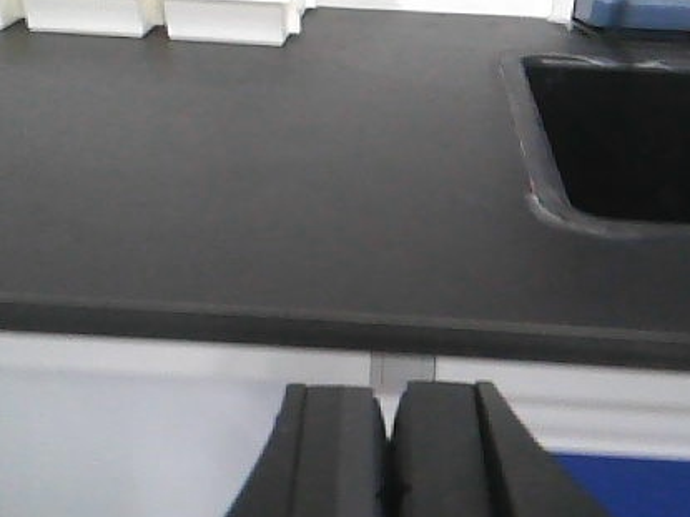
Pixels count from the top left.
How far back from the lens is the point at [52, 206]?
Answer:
From where the picture was taken, the point at [52, 206] is about 55.9 cm away.
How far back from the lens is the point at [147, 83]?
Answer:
From where the picture was taken, the point at [147, 83] is about 78.9 cm away.
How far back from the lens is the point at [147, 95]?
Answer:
From where the picture was taken, the point at [147, 95] is about 76.0 cm away.
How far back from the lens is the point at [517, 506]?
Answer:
From where the picture was taken, the point at [517, 506] is about 8.9 cm away.
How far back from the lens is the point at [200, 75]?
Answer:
From where the picture was taken, the point at [200, 75] is about 81.4 cm away.
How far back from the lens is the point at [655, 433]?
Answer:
From where the picture was taken, the point at [655, 433] is about 50.0 cm away.
